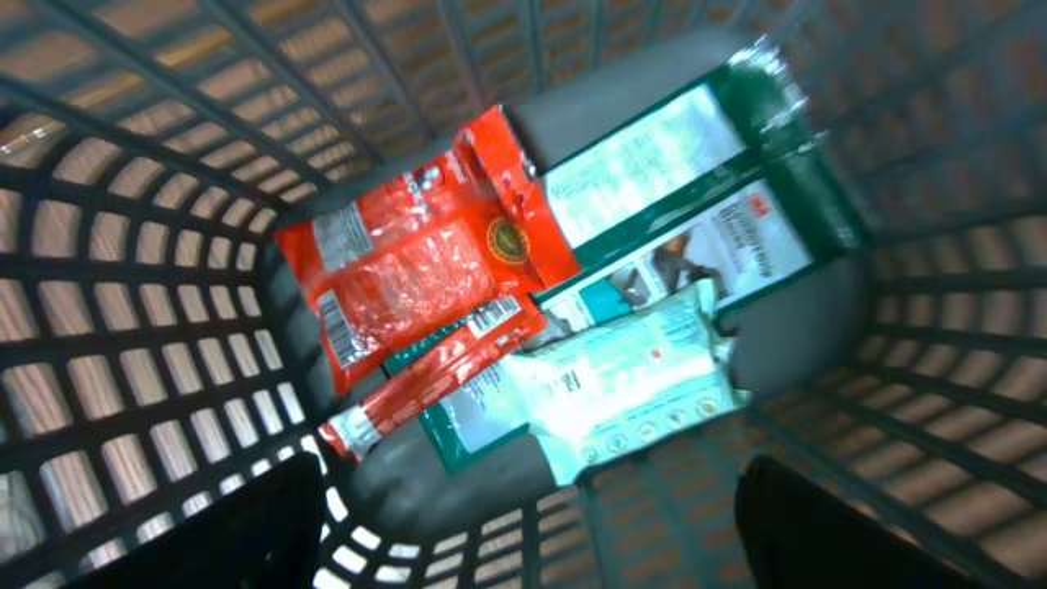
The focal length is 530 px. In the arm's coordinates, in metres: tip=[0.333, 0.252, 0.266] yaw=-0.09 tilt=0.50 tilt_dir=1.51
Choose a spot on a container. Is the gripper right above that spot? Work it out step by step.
Container: at (208, 115)
Spot straight below the gripper: (529, 366)
Offset right in the picture ≈ -0.137 m
Offset up in the picture ≈ 0.112 m
Picture right, in the arm's axes = (cos(yaw), sin(yaw)) = (cos(-0.09), sin(-0.09)) = (0.996, -0.090)
Picture up, in the arm's axes = (-sin(yaw), cos(yaw)) = (0.090, 0.996)
Move = offset right * picture right + offset up * picture up = -0.137 * (0.996, -0.090) + 0.112 * (0.090, 0.996) = (-0.126, 0.124) m
New position = tip + move = (0.333, 0.252) + (-0.126, 0.124) = (0.207, 0.376) m
Distance to move = sqrt((-0.126)^2 + 0.124^2) = 0.177 m
Lined up (within 0.02 m)? 0.177 >= 0.02, so no
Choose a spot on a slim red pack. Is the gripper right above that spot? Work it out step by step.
Slim red pack: at (507, 321)
Spot straight below the gripper: (529, 366)
Offset right in the picture ≈ -0.013 m
Offset up in the picture ≈ 0.026 m
Picture right, in the arm's axes = (cos(yaw), sin(yaw)) = (cos(-0.09), sin(-0.09)) = (0.996, -0.090)
Picture up, in the arm's axes = (-sin(yaw), cos(yaw)) = (0.090, 0.996)
Move = offset right * picture right + offset up * picture up = -0.013 * (0.996, -0.090) + 0.026 * (0.090, 0.996) = (-0.011, 0.027) m
New position = tip + move = (0.333, 0.252) + (-0.011, 0.027) = (0.322, 0.279) m
Distance to move = sqrt((-0.011)^2 + 0.027^2) = 0.029 m
Lined up (within 0.02 m)? 0.029 >= 0.02, so no
